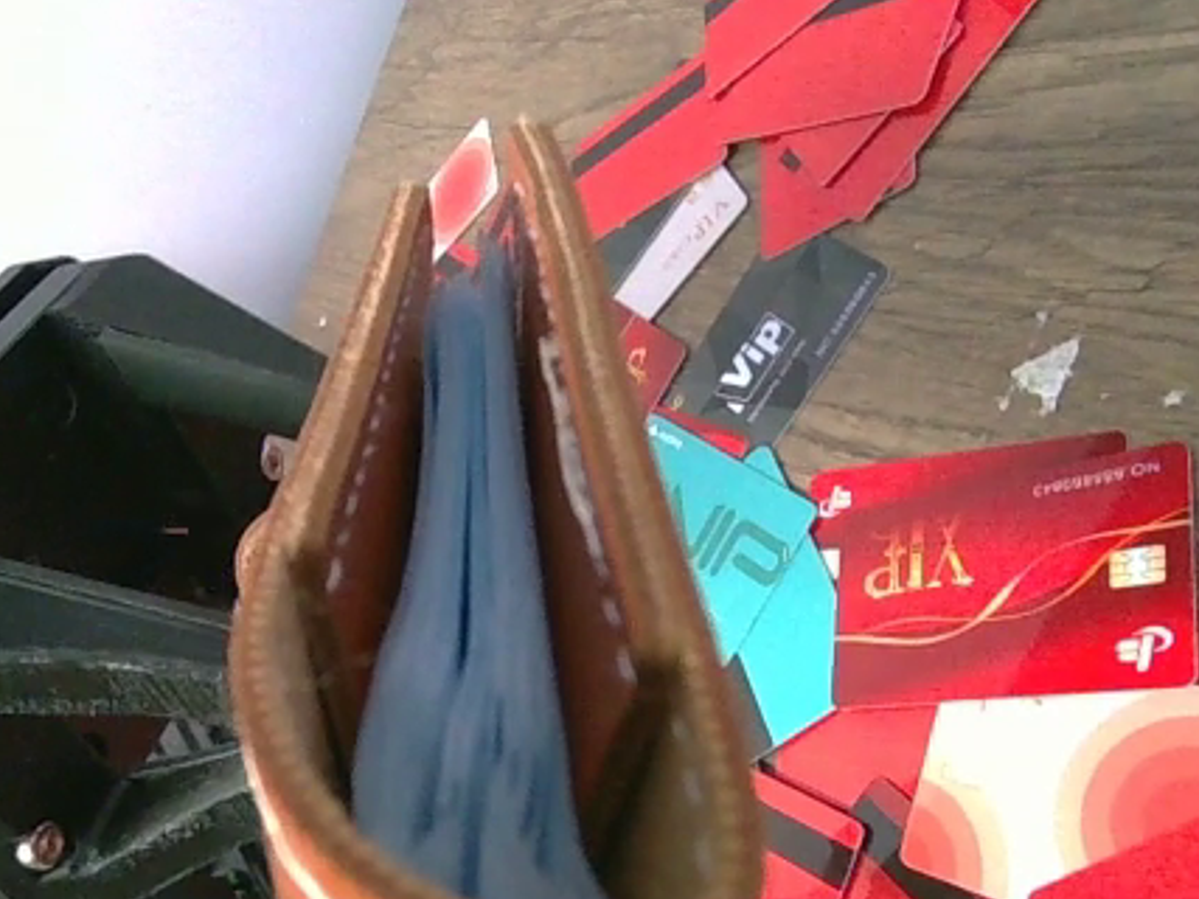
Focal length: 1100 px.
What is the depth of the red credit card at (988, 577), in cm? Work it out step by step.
Physical size ≈ 8.3 cm
Edge pixels: (842, 587), (1195, 564)
Size in pixels = √((1195 − 842)² + (587 − 564)²) = 354 px
Distance from the camera = focal length × physical size ÷ size in pixels = 1100 × 8.3 ÷ 354 = 25.8 cm
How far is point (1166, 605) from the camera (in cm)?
22.3
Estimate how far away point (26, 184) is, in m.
0.65
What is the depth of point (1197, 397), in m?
0.23
